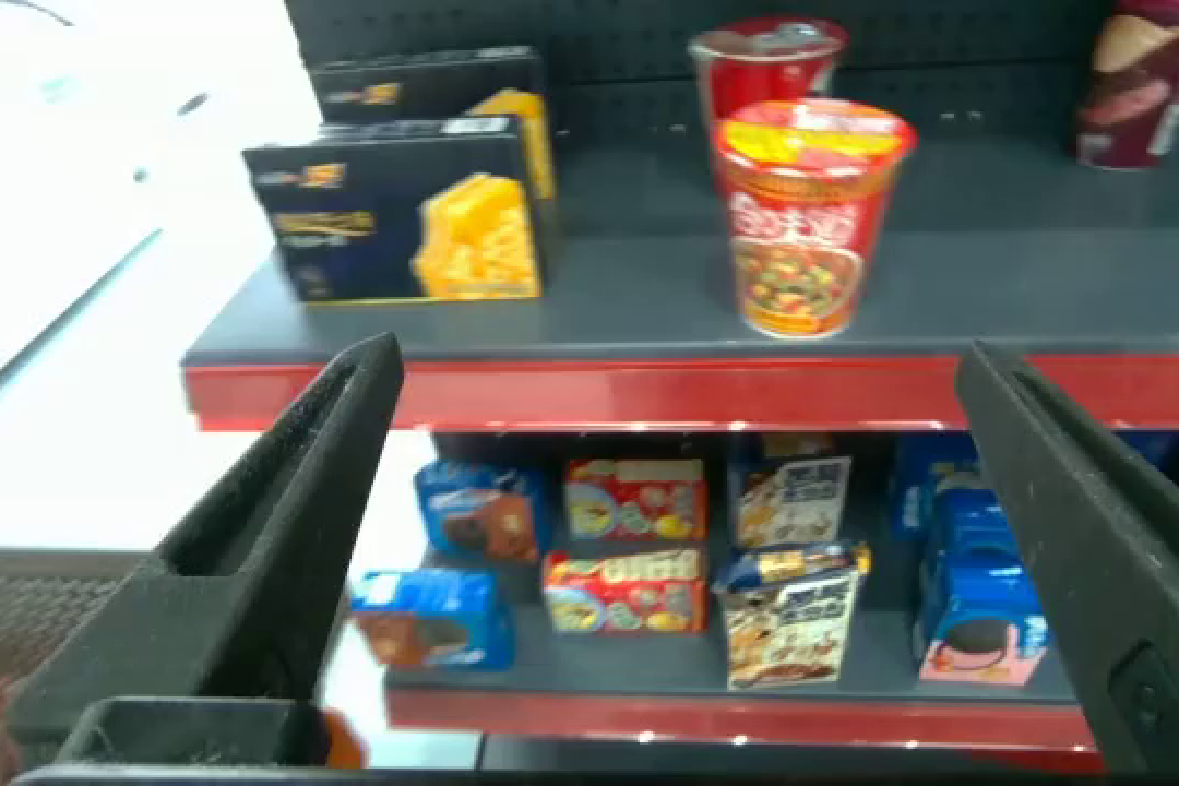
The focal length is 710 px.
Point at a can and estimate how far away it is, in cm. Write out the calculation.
Location: (808, 151)
Edge pixels: (748, 322), (829, 100)
Size in the image = sqrt((829 - 748)**2 + (322 - 100)**2) = 236 px
Physical size ~ 12.4 cm
Depth = focal length * physical size / size in the image = 710 * 12.4 / 236 = 37.3 cm
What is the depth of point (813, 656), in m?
0.617
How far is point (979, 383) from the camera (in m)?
0.118
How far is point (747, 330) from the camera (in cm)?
41.4
